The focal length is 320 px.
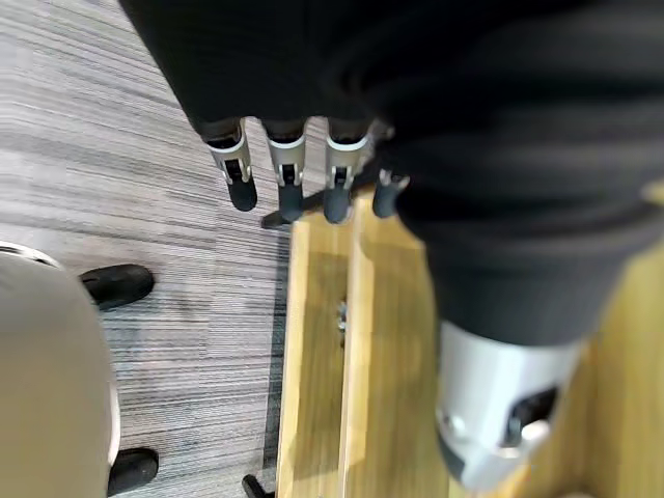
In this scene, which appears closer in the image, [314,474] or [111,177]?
[111,177]

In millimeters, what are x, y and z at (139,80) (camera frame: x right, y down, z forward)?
(-347, -326, 554)

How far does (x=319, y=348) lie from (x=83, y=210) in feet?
1.502

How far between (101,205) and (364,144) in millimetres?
564

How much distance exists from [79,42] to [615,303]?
0.856m

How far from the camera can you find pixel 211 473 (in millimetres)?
619

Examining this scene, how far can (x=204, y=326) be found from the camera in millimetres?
614

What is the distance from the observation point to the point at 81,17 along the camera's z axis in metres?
0.509

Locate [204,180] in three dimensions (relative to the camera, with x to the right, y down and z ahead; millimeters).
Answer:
(-258, -170, 613)

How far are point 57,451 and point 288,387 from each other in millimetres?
469

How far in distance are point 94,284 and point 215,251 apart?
0.197 m

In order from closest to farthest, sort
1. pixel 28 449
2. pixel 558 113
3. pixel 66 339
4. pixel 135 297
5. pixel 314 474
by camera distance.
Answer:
pixel 558 113, pixel 28 449, pixel 66 339, pixel 135 297, pixel 314 474

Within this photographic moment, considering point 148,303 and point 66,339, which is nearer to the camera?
point 66,339

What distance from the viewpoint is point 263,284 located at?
0.677 meters

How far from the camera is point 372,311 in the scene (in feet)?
1.512

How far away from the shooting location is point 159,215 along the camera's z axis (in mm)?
572

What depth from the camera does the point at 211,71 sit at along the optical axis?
65 millimetres

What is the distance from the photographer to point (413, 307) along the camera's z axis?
1.623ft

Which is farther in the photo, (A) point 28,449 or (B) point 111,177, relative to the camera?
(B) point 111,177

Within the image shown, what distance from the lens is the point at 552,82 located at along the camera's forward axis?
0.127ft

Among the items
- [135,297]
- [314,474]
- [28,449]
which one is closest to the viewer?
[28,449]

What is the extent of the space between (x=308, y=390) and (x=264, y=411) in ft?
0.450

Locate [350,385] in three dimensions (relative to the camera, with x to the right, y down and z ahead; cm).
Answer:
(1.3, 15.8, 44.0)
